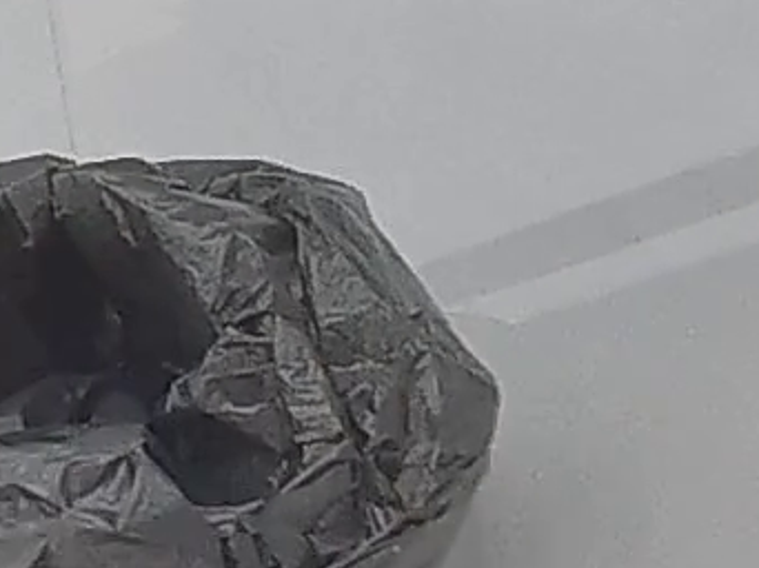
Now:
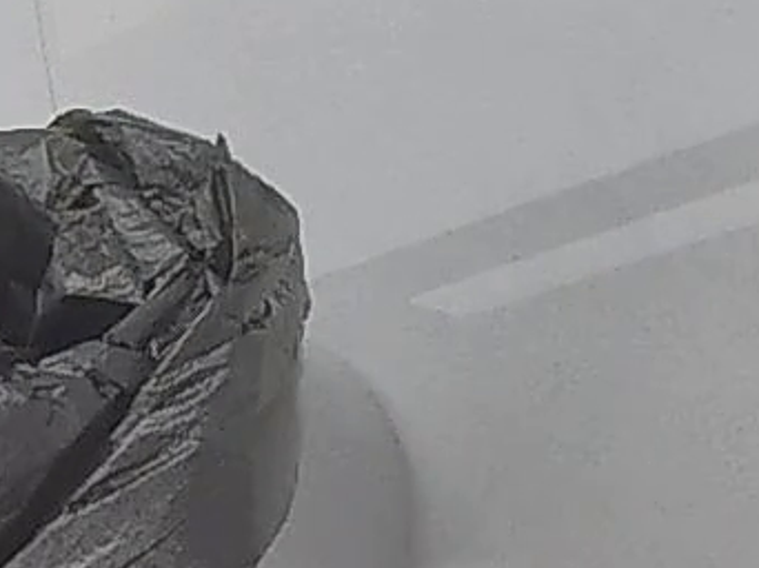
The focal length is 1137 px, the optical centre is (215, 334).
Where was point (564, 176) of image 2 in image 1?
[576, 199]
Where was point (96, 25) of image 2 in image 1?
[108, 45]
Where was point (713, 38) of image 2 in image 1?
[724, 61]
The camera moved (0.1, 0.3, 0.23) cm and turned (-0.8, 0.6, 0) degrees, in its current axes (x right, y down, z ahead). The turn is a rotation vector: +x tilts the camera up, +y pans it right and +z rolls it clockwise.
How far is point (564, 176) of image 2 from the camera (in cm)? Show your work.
Match in image 1: (576, 199)
Lens distortion: too large to triangulate
Depth ~ 50.6 cm
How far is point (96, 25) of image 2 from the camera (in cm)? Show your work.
Match in image 1: (108, 45)
Lens distortion: small
Without the rotation = (108, 45) rotated by (0.8, -0.6, 0) degrees = (96, 28)
Disparity in y = 28 - 25 = 3 px, too small to triangulate
Depth ~ 63.3 cm
